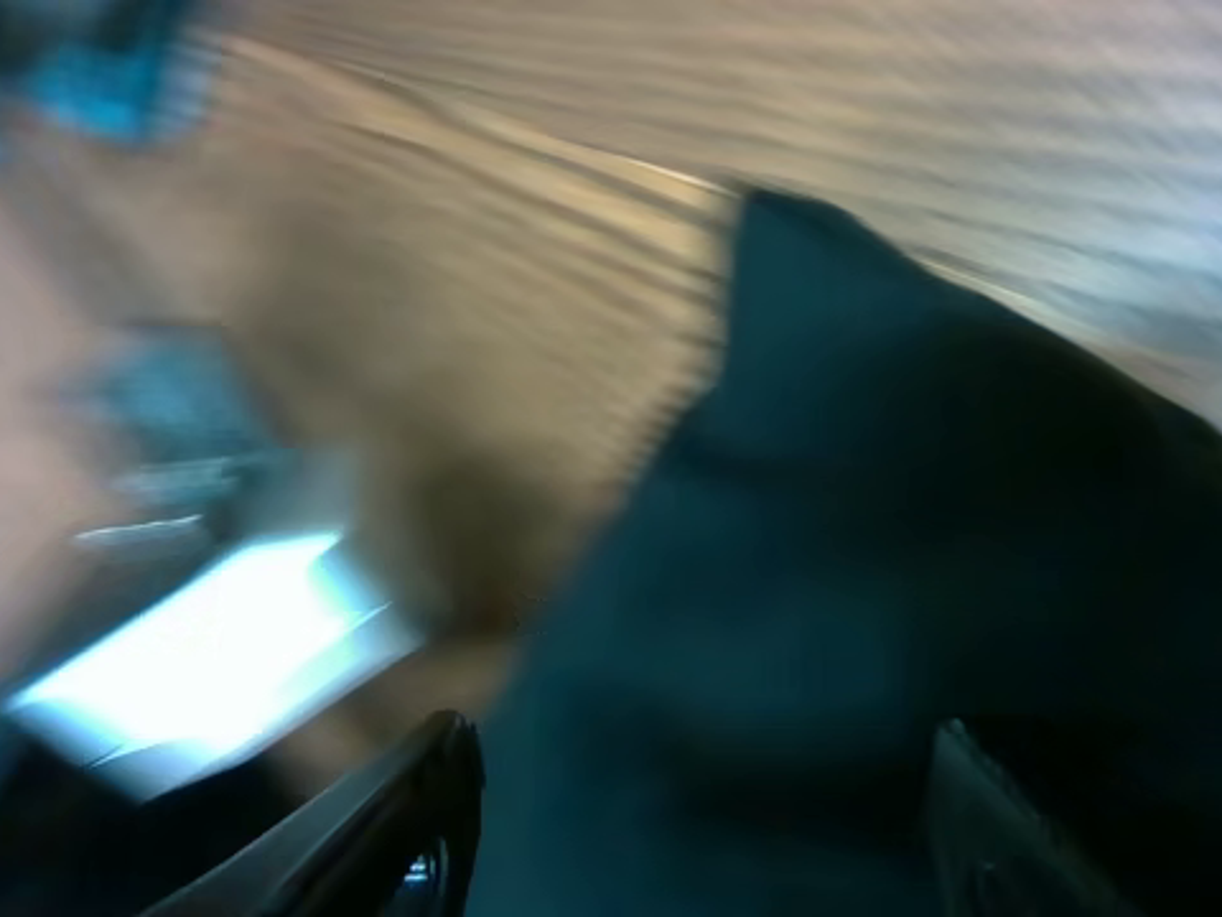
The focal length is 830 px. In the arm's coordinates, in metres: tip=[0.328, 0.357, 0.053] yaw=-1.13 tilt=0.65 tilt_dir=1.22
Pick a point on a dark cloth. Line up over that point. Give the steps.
Dark cloth: at (1045, 635)
Where the gripper would land: (868, 650)
Error right in the picture ≈ 0.030 m
Error up in the picture ≈ 0.006 m
Picture right, in the arm's axes = (cos(yaw), sin(yaw)) = (cos(-1.13), sin(-1.13)) = (0.427, -0.904)
Picture up, in the arm's axes = (-sin(yaw), cos(yaw)) = (0.904, 0.427)
Move = error right × picture right + error up × picture up = 0.030 × (0.427, -0.904) + 0.006 × (0.904, 0.427) = (0.018, -0.025) m
Goal = tip + move = (0.328, 0.357) + (0.018, -0.025) = (0.346, 0.332) m
Distance to move = √(0.018² + (-0.025)²) = 0.031 m
Lined up before the move (within 0.02 m)? 0.031 ≥ 0.02, so no
